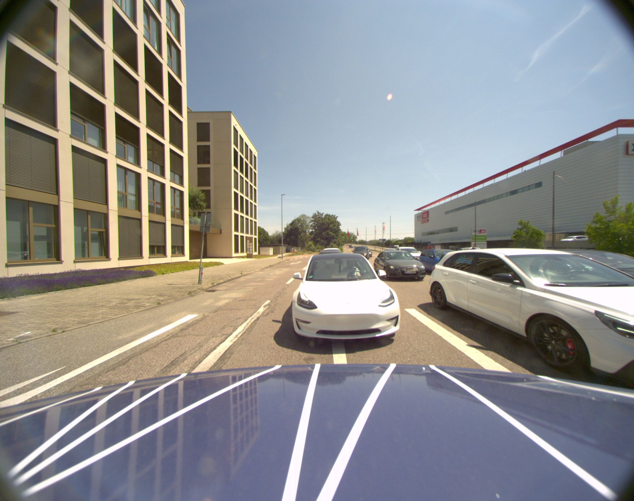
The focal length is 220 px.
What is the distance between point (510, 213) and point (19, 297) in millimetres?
108477

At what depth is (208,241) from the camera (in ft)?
115

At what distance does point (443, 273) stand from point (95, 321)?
29.2 ft

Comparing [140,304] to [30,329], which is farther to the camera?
[140,304]

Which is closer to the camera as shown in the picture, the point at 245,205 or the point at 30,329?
the point at 30,329

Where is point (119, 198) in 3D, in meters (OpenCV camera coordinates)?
(-14.30, -3.93, 16.01)

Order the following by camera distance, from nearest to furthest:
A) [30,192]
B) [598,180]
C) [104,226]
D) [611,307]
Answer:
[611,307] → [30,192] → [104,226] → [598,180]

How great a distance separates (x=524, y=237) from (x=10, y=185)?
55704mm

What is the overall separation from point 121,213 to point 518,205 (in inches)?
4090

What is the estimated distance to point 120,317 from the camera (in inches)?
245

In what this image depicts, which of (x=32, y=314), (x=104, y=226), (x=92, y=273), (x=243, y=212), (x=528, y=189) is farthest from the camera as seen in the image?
(x=528, y=189)

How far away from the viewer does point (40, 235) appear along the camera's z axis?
1156 cm

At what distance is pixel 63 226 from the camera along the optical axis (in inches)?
475

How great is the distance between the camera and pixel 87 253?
13.5 m

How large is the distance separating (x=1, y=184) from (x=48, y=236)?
10.7 feet

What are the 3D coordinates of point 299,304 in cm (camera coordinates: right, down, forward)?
(-32, 87, 376)

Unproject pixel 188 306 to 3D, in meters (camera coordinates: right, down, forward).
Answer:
(-4.32, 1.78, 7.39)

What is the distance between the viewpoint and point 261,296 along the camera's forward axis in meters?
8.44

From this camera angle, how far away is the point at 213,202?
3508cm

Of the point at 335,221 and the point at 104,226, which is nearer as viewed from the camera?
the point at 104,226

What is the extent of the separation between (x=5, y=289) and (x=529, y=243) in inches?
2127

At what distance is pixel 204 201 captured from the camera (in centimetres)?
3520

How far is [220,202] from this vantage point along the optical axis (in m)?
35.0
